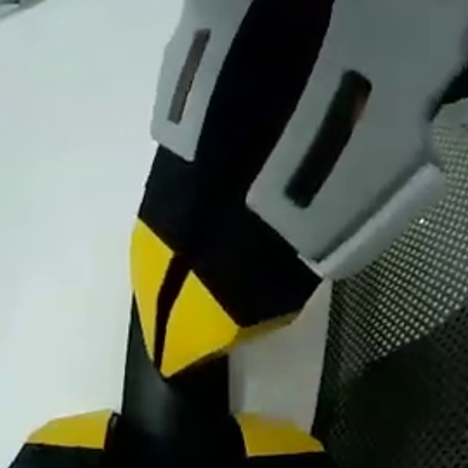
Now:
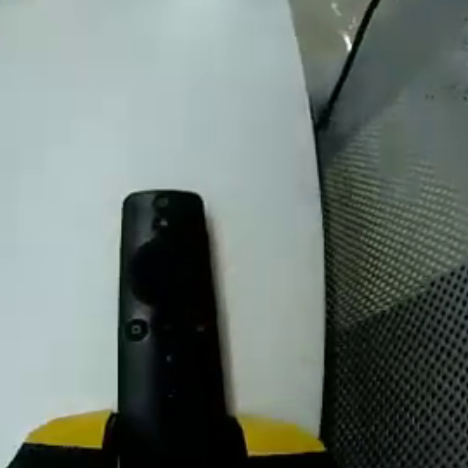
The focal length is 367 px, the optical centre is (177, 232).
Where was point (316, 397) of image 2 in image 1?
[315, 392]
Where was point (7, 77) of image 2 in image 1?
[54, 71]
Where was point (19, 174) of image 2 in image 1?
[58, 157]
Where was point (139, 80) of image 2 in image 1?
hidden
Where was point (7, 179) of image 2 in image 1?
[45, 161]
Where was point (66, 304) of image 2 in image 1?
[87, 276]
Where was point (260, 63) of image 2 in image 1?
hidden
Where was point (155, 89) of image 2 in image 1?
hidden
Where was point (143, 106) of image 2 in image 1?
hidden
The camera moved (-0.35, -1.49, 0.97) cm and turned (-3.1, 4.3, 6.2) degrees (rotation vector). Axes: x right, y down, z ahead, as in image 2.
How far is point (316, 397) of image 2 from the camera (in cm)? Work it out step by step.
Match in image 1: (315, 392)
Lens distortion: too large to triangulate
Depth by eye ≈ 12.9 cm
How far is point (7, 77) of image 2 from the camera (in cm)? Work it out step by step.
Match in image 1: (54, 71)
Lens distortion: too large to triangulate
Depth by eye ≈ 26.9 cm
